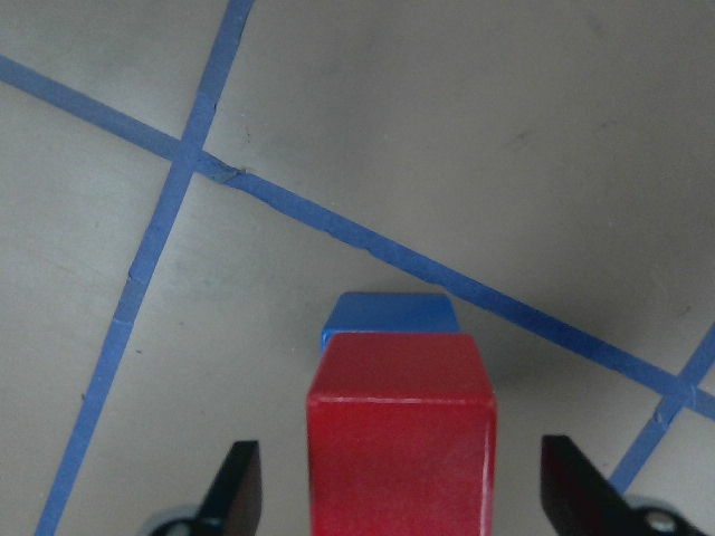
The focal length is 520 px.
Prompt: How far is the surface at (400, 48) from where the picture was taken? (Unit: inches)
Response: around 8.1 in

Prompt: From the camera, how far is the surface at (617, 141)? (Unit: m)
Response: around 0.205 m

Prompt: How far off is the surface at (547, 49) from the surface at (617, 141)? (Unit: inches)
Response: around 1.8 in

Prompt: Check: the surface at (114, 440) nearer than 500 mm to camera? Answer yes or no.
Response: yes

